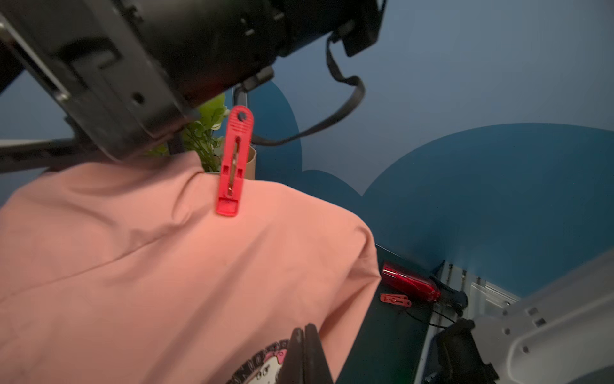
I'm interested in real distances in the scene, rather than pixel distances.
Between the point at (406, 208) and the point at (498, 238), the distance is 19 cm.
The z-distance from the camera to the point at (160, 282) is 11 cm.
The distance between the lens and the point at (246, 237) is 14 cm.
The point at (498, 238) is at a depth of 46 cm.
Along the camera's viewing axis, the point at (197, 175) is 12 cm out.
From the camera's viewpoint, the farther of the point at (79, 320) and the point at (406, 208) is the point at (406, 208).
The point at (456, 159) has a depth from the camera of 45 cm.
